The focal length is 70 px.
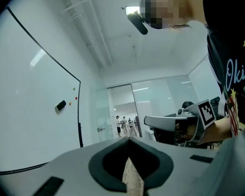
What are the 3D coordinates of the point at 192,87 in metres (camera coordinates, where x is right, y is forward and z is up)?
(2.716, 1.948, 0.480)

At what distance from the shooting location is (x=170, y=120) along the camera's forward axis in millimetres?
122

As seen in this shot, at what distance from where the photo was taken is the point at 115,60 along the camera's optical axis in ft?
8.65

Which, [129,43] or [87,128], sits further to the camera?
[129,43]

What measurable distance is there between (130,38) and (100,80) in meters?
1.63

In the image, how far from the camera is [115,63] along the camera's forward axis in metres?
2.64

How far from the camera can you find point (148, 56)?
2.53m

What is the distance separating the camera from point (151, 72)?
2.30m

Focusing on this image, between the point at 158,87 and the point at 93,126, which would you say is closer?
the point at 93,126

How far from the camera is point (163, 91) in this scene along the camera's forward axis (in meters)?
2.07

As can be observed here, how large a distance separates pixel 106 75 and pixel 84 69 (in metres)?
0.96

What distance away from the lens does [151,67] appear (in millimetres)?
2352

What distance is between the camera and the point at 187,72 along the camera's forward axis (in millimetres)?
2076

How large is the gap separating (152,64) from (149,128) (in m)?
2.29

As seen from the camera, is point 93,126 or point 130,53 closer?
point 93,126

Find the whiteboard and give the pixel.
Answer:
[28,100]

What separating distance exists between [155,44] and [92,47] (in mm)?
2187

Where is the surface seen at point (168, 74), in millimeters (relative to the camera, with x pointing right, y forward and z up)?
(1680, 2194, 910)
